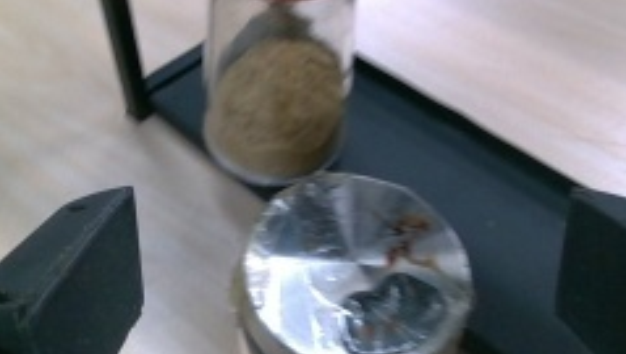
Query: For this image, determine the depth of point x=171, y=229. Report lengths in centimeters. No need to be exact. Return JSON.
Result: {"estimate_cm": 34}
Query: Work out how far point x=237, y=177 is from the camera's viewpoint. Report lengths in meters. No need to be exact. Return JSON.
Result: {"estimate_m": 0.36}
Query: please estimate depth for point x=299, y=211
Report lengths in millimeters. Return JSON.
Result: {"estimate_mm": 198}
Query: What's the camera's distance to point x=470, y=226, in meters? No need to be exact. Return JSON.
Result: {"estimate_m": 0.35}
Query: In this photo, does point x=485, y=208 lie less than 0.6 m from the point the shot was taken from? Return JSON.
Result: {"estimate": true}
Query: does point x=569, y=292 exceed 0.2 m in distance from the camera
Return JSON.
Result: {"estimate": false}
